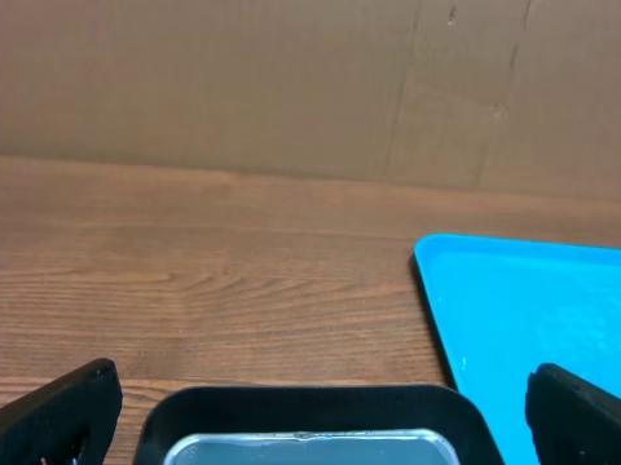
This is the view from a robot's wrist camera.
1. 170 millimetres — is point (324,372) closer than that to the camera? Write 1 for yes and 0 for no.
0
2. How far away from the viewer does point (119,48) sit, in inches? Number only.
20.9
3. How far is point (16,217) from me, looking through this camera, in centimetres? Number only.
45.2
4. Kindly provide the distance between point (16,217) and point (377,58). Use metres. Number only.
0.460
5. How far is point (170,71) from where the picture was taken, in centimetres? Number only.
54.6
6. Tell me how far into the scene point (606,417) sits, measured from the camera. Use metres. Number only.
0.069
